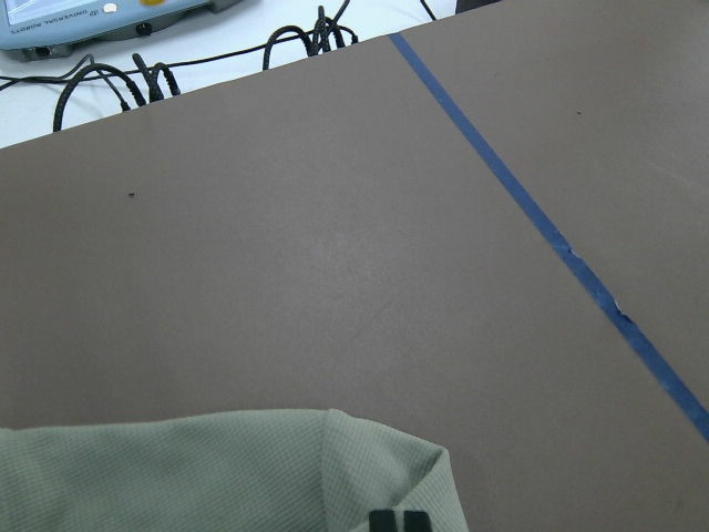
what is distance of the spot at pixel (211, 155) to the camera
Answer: It's 33.1 centimetres away.
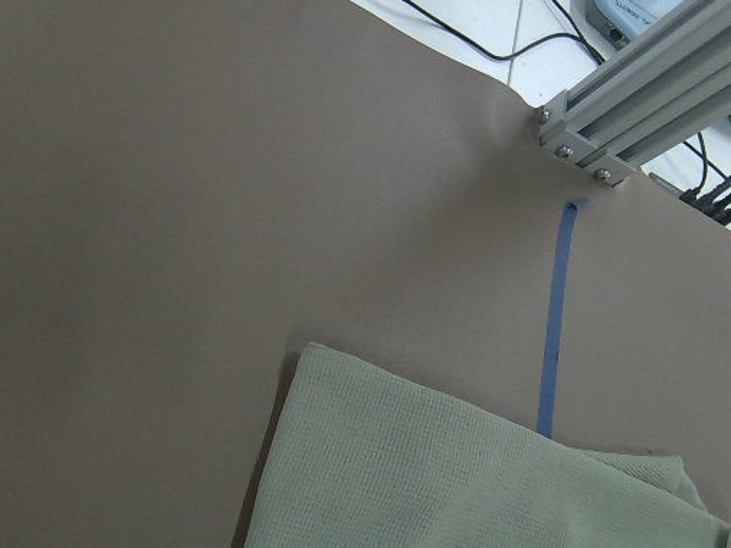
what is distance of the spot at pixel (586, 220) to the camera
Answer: It's 43.1 centimetres away.
